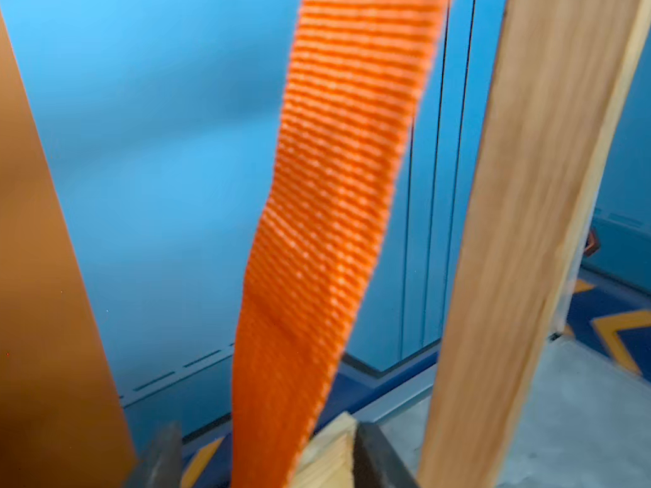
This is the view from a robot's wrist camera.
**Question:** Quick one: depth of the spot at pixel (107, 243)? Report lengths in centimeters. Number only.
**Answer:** 28.3

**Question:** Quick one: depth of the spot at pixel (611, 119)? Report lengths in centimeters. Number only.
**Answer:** 17.4

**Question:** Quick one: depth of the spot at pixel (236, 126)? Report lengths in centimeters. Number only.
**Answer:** 31.0

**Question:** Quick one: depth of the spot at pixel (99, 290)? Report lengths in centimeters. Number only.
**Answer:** 29.4

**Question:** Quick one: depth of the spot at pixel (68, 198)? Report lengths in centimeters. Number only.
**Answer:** 25.6

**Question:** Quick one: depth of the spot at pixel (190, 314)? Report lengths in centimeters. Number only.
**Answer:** 35.1

